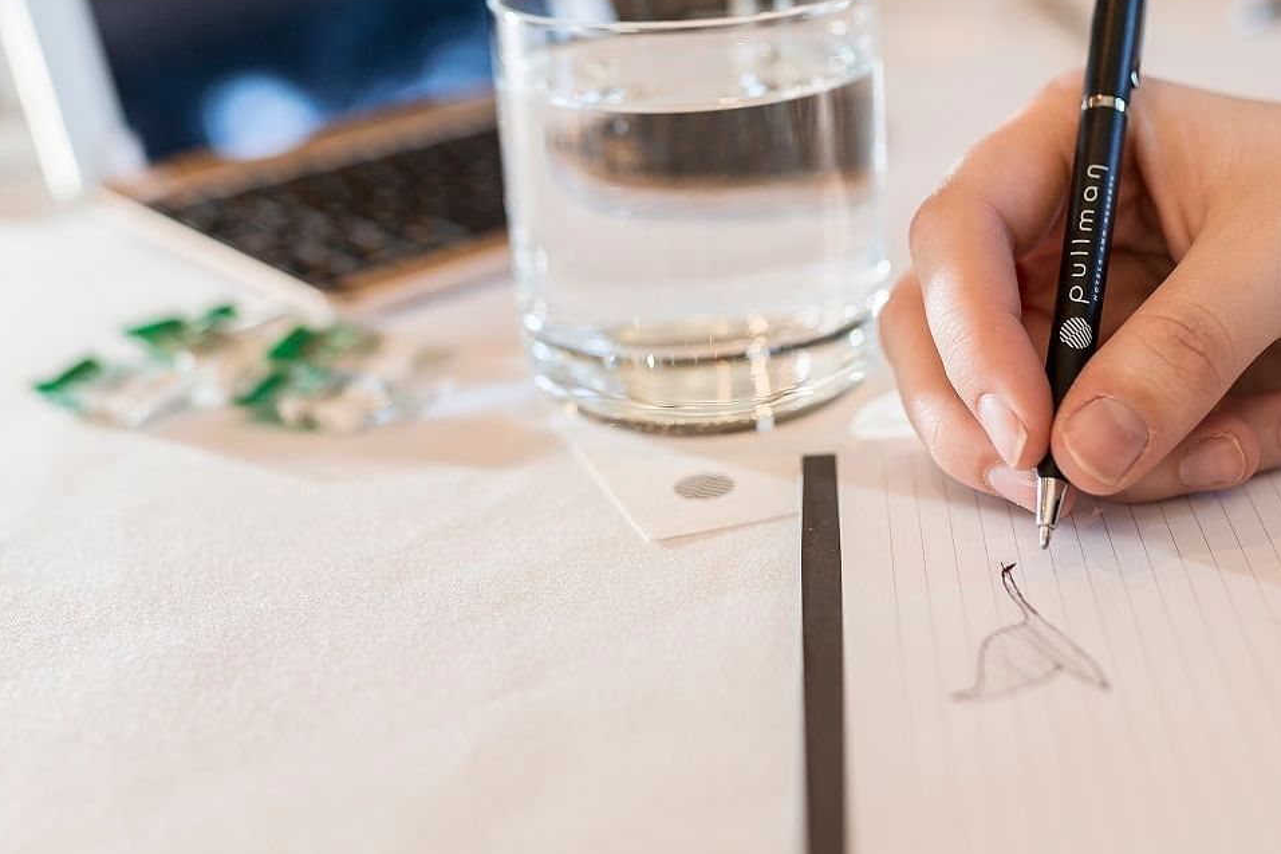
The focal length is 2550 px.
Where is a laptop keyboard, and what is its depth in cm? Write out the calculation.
Position in the image: (361, 209)
Endpoints: (156, 209), (503, 189)
Apparent span = sqrt((503 - 156)^2 + (209 - 189)^2) = 348 px
Real span ≈ 8.8 cm
Distance = focal length * real span / apparent span = 2550 * 8.8 / 348 = 64.5 cm
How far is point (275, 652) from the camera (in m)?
0.457
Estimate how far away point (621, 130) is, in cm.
52.0
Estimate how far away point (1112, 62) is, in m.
0.498
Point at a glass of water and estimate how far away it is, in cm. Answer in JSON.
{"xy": [692, 185], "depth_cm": 51.9}
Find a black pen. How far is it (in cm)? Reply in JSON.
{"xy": [1096, 157], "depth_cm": 49.0}
